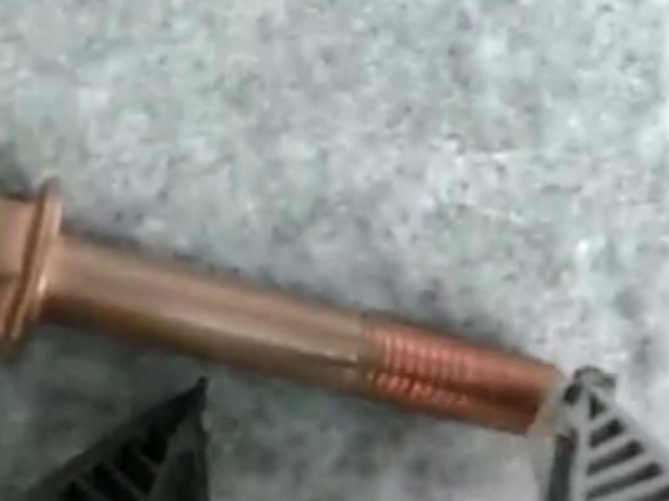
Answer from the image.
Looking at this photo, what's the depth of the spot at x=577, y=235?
About 0.134 m
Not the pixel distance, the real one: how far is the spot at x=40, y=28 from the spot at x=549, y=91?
About 0.062 m
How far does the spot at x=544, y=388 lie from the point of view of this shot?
About 0.125 m
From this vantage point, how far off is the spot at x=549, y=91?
About 0.133 m
